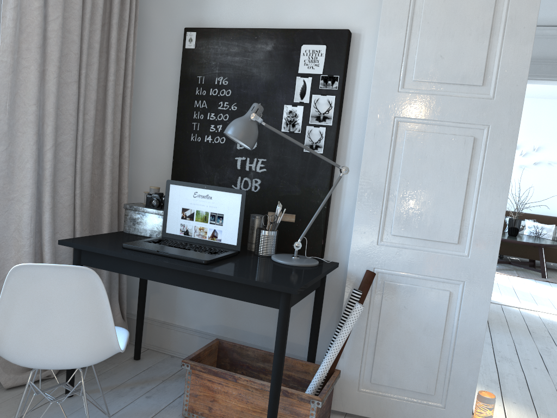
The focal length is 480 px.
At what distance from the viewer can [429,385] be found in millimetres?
2313

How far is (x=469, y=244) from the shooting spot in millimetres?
2221

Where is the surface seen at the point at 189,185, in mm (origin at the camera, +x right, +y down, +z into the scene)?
(-443, -161, 2386)

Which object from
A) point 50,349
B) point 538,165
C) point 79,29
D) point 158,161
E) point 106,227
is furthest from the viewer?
point 538,165

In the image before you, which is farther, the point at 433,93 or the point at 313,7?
the point at 313,7

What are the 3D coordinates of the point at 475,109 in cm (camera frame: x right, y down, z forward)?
(88, -49, 216)

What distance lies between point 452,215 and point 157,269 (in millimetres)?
1352

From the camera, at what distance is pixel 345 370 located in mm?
2390

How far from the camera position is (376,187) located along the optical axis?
7.48 ft

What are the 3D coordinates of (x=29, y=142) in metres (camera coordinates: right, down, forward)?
(-1.13, -0.34, 2.20)

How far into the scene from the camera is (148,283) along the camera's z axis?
2976mm

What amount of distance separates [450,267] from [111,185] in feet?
5.96

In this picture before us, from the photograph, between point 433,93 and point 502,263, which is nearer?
point 433,93

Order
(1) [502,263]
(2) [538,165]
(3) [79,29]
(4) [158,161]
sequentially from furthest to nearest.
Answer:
1. (2) [538,165]
2. (1) [502,263]
3. (4) [158,161]
4. (3) [79,29]

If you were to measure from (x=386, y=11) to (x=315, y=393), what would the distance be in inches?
69.5

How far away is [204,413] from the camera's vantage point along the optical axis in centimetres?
219

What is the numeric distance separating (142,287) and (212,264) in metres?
0.85

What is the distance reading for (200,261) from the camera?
2.03m

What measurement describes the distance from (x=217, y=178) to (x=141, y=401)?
1212mm

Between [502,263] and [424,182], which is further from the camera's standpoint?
[502,263]

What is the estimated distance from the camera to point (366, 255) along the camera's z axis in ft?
7.61

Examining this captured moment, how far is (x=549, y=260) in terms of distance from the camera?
755cm

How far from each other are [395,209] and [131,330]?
5.94ft
